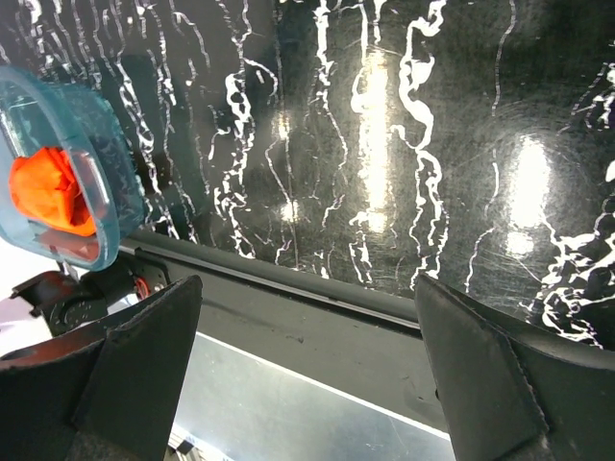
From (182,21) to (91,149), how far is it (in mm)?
166

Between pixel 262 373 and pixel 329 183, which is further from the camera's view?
pixel 262 373

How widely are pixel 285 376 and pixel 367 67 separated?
1.321 ft

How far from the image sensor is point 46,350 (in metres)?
0.077

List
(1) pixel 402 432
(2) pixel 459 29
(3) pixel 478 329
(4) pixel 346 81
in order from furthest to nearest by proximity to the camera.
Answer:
1. (1) pixel 402 432
2. (4) pixel 346 81
3. (2) pixel 459 29
4. (3) pixel 478 329

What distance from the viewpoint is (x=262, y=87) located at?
335mm

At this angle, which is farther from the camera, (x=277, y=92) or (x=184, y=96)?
(x=184, y=96)

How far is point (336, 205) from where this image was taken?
1.149 ft

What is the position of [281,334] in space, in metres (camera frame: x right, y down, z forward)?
(-0.038, 0.127, 0.477)

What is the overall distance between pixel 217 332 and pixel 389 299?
0.294 m

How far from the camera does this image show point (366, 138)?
1.005 feet

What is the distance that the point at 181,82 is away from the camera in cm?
38.1

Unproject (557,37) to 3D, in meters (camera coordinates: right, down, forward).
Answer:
(0.145, -0.116, 0.218)

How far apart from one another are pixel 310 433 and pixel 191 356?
234mm

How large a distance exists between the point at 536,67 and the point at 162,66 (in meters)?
0.339

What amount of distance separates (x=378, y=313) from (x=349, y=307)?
33 millimetres

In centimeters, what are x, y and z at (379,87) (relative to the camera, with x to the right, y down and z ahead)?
(5.1, -11.1, 28.3)

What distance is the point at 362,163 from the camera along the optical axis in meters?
0.318

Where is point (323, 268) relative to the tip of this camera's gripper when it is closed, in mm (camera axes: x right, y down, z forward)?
(14, 16, 246)

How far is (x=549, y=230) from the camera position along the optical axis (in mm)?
266

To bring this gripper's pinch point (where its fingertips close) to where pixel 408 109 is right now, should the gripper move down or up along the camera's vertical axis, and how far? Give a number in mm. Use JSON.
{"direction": "up", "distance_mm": 113}

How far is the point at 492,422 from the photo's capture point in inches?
3.47

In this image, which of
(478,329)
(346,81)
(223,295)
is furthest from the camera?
(223,295)

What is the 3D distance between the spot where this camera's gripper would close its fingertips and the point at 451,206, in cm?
18.9

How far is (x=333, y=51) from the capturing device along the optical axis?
288 mm

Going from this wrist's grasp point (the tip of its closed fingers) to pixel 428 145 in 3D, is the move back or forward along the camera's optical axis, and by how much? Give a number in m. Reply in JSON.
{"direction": "forward", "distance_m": 0.135}

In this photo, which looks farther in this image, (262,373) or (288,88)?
(262,373)
